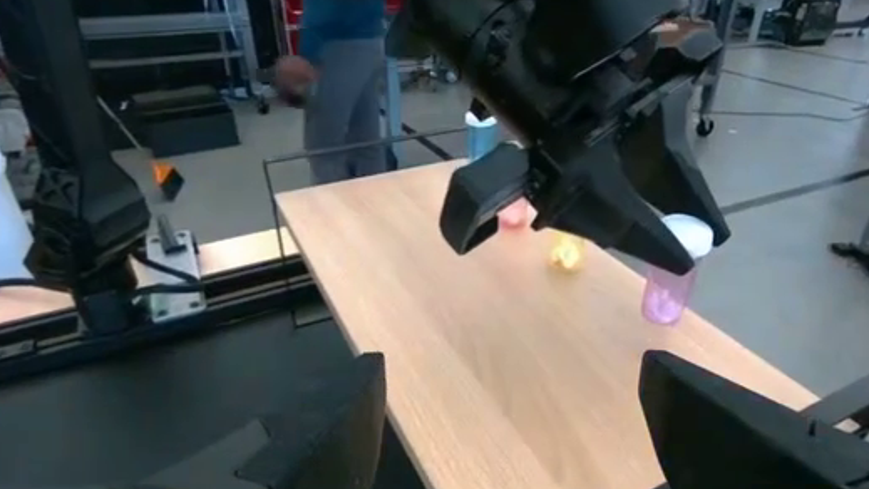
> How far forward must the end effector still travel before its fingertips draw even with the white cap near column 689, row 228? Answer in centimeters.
16.5 centimeters
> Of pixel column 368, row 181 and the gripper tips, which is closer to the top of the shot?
pixel column 368, row 181
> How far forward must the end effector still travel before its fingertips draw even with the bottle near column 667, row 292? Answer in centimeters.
17.3 centimeters
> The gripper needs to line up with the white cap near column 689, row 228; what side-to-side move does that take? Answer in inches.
right 4.1 inches
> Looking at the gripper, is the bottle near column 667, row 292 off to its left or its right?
right
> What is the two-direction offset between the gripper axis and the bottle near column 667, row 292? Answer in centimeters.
right 10.0 centimeters / down 5.2 centimeters
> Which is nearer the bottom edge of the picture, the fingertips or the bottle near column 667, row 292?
the fingertips
